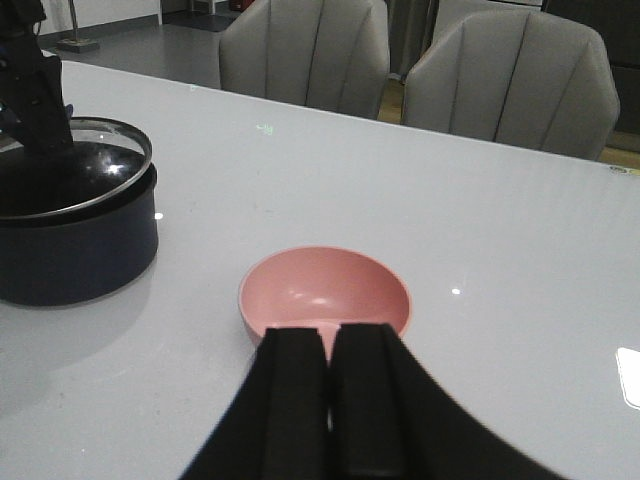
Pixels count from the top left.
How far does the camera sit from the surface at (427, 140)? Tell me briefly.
The depth of the surface at (427, 140) is 0.85 meters.
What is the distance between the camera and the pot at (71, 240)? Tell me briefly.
Seen from the camera, the pot at (71, 240) lies at a depth of 0.40 meters.
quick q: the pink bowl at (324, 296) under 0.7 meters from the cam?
Yep
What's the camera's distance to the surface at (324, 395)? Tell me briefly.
The camera sees the surface at (324, 395) at a depth of 0.09 meters.
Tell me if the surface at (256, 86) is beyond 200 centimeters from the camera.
Nope
